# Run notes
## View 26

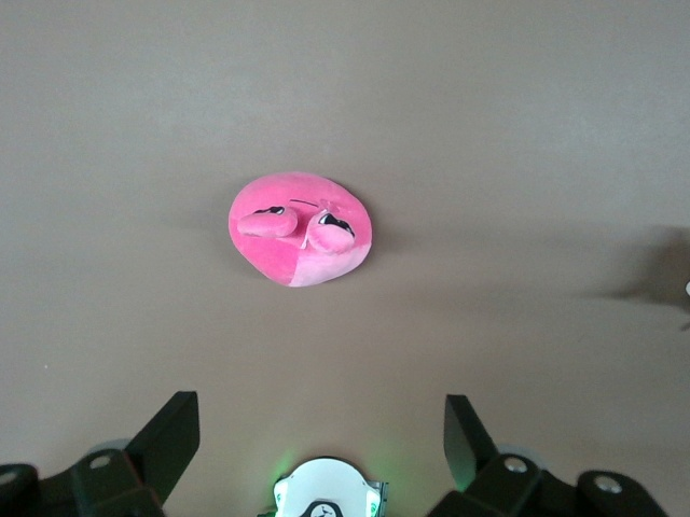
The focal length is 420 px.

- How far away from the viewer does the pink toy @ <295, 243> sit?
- Approx. 472 millimeters.
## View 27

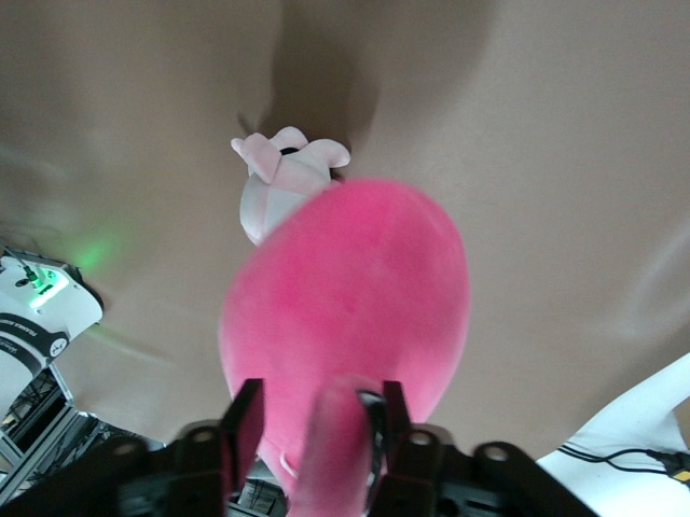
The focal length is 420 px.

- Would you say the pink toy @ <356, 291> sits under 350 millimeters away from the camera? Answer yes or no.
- Yes.
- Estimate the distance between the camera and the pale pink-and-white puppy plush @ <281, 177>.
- Approx. 398 millimeters.
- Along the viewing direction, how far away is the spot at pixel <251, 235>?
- Approx. 412 millimeters.
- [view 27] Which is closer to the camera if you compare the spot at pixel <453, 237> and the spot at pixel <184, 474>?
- The spot at pixel <184, 474>.
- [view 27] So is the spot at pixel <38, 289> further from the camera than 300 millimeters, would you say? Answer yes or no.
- Yes.
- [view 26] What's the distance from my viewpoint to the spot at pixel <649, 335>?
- Approx. 622 millimeters.
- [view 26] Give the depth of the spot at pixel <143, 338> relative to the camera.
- Approx. 672 millimeters.
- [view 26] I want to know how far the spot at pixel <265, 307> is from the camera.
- Approx. 647 millimeters.
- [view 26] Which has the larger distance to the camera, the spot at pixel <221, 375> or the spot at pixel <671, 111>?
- The spot at pixel <221, 375>.
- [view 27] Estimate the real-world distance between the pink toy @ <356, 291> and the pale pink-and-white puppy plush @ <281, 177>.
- Approx. 239 millimeters.
